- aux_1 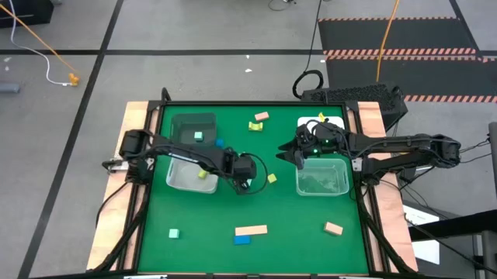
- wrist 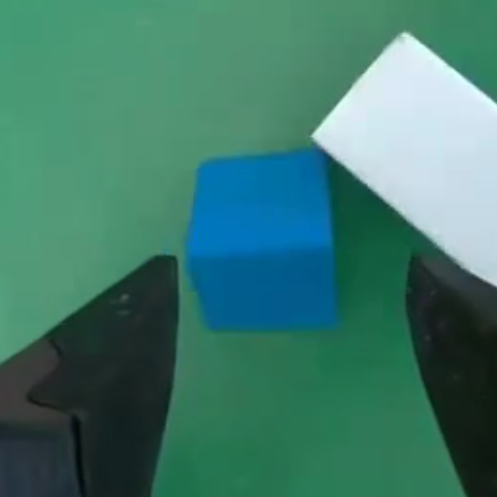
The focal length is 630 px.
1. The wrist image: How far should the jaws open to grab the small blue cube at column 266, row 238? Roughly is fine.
~28 millimetres
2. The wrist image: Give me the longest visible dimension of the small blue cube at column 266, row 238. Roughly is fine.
~39 millimetres
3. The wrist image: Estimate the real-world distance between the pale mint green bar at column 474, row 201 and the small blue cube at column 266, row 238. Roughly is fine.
~45 millimetres
